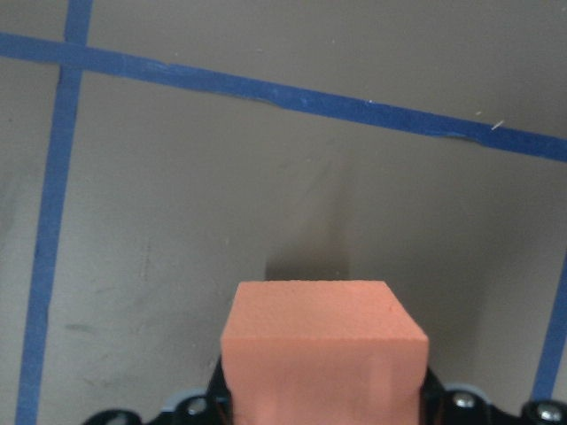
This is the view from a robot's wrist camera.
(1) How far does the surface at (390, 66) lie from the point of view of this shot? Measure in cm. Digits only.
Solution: 17.7
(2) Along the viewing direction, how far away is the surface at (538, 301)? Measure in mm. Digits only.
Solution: 189
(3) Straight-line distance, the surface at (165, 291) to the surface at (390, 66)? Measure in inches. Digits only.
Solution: 5.6
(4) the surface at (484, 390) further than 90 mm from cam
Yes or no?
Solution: yes
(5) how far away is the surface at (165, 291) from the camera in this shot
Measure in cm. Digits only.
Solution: 18.7
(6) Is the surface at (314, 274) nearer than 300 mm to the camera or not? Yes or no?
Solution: yes
